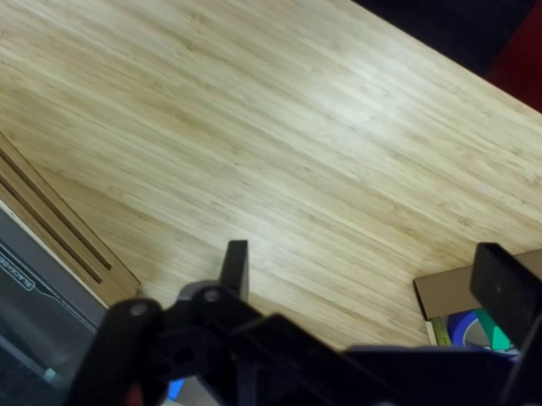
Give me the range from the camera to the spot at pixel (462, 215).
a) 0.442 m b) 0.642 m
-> a
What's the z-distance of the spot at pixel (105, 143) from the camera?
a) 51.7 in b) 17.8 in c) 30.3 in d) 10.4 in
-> b
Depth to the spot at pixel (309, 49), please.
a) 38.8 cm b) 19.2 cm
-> a
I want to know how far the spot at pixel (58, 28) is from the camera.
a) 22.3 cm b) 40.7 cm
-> b
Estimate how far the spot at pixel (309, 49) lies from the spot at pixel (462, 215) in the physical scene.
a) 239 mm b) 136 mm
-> a
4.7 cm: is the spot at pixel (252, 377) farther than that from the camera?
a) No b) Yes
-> b
